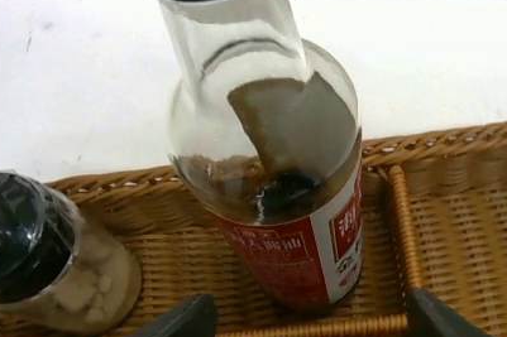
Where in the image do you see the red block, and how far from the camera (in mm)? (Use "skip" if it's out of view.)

skip

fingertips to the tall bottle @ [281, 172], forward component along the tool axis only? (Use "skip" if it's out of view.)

The gripper's remaining advance to be level with the tall bottle @ [281, 172] is 27 mm.

